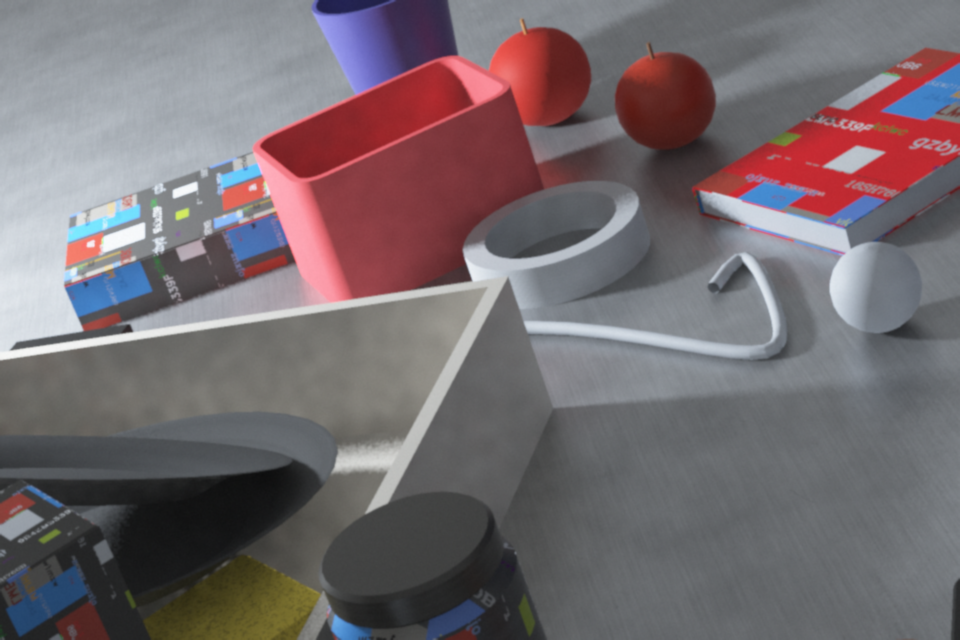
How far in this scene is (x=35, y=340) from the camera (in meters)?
1.283

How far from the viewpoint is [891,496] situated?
0.914 meters

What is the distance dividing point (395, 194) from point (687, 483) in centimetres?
32.0

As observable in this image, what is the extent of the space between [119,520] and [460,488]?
7.25 inches

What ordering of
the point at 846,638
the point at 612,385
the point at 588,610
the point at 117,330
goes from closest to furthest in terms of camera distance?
the point at 846,638
the point at 588,610
the point at 612,385
the point at 117,330

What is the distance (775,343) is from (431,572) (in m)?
0.321

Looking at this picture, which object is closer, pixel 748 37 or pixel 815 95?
pixel 815 95

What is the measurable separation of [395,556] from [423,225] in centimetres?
46.1

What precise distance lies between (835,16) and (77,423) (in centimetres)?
57.3

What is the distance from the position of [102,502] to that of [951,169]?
48.3 cm

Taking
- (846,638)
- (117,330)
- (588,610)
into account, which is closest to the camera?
(846,638)

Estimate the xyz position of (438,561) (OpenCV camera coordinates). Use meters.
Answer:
(-0.015, 0.087, 0.783)

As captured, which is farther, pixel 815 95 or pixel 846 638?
pixel 815 95

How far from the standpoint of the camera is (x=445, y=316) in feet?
3.447

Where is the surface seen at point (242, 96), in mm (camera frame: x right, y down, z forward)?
(-179, -168, 1646)

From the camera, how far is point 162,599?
1018mm

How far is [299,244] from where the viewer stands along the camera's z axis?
127.2 cm

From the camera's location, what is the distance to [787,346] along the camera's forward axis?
1053 millimetres

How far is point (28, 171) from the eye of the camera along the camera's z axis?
64.81 inches

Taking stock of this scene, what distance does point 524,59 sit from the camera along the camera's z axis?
136.7 centimetres

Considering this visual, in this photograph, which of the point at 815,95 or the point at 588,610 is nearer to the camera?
the point at 588,610

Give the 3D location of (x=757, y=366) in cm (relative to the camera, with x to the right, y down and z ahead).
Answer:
(13.3, 2.2, 104.5)

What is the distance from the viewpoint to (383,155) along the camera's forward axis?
1.212 metres
